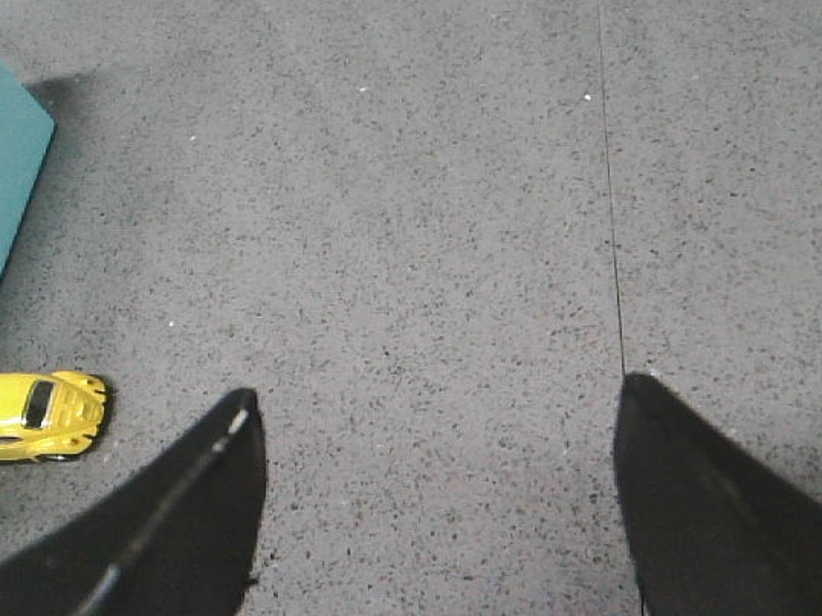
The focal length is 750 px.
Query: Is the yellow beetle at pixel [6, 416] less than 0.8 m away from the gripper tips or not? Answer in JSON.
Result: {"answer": true}
